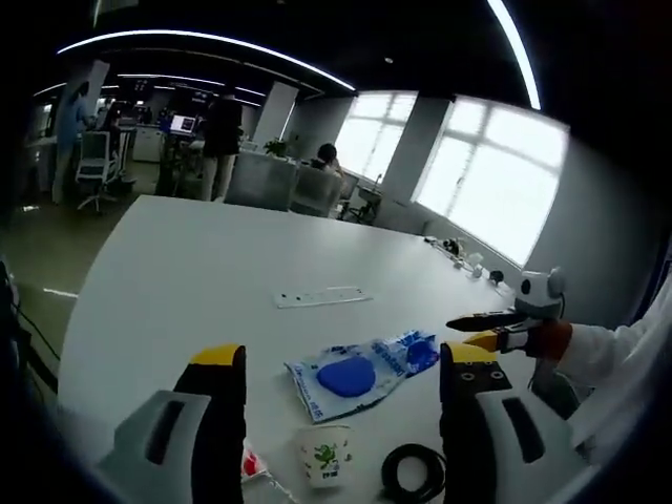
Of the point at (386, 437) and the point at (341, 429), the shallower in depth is the point at (341, 429).
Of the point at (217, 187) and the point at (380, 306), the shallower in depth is the point at (380, 306).
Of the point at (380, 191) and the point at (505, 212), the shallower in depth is the point at (505, 212).
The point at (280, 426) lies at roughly 8.6 inches from the camera.
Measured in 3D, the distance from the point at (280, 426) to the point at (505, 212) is 104.1 inches.
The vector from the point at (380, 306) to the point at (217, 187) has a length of 99.1 inches.
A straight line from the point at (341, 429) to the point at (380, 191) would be 132.5 inches long.
